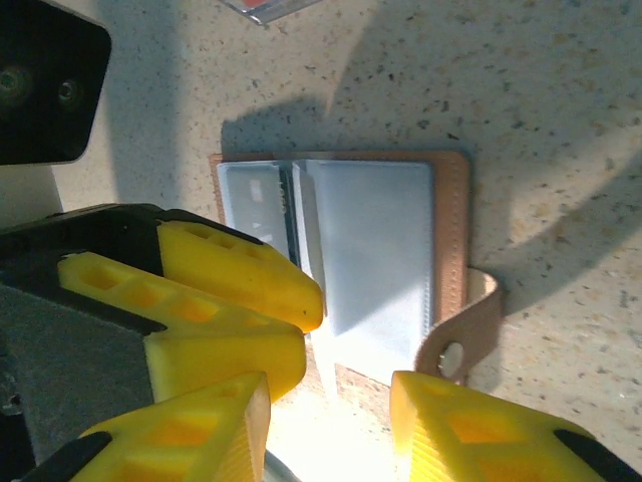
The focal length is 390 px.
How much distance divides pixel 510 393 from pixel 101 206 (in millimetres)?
165

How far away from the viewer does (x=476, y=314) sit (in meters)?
0.119

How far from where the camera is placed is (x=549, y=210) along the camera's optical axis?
0.378 ft

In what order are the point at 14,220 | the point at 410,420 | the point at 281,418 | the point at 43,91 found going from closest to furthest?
the point at 410,420 < the point at 43,91 < the point at 14,220 < the point at 281,418

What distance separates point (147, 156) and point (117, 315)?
263 mm

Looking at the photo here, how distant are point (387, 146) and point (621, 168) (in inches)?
2.90

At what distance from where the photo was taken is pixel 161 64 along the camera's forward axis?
0.257 m

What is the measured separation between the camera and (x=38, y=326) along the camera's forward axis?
0.266ft

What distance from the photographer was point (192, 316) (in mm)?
95

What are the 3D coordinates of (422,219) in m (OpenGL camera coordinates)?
(0.035, 0.009, -0.136)

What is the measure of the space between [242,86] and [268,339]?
154mm

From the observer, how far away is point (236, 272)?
13.4cm

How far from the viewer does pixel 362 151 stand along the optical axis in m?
0.158

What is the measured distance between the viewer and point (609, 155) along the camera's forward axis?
101 mm

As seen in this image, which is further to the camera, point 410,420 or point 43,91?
point 43,91

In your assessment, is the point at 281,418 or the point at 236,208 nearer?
the point at 236,208

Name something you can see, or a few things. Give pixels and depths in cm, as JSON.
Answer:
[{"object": "card holder", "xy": [361, 251], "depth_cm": 16.0}]

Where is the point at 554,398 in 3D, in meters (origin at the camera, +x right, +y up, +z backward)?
(0.077, -0.051, -0.129)
